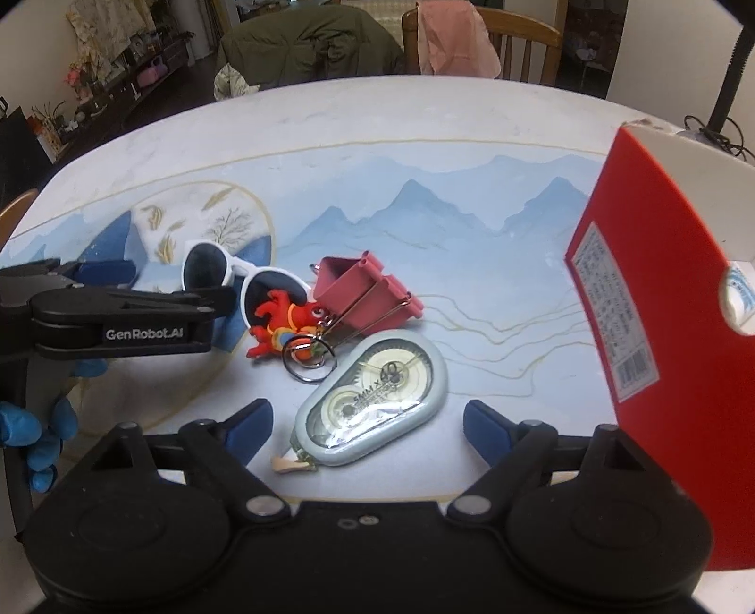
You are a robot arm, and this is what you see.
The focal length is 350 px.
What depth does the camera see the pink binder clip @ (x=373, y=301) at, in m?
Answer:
Roughly 0.171 meters.
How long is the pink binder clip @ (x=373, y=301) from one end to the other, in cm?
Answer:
Roughly 5.2 centimeters.
